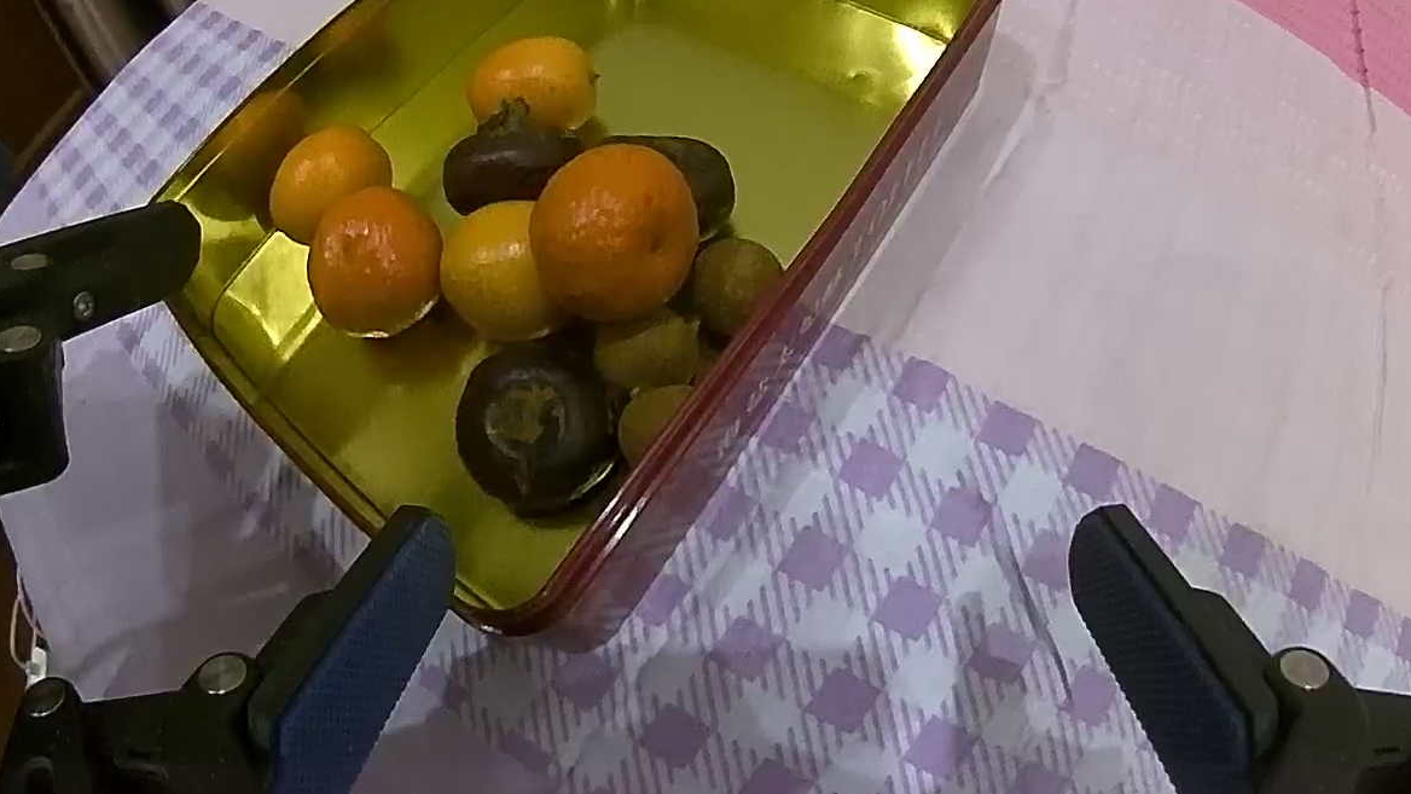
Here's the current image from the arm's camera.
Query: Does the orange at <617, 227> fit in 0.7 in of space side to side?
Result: Nope
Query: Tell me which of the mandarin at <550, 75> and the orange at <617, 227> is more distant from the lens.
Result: The mandarin
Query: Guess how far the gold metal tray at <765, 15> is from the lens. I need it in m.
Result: 0.263 m
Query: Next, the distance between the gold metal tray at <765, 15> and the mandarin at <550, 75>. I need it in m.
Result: 0.093 m
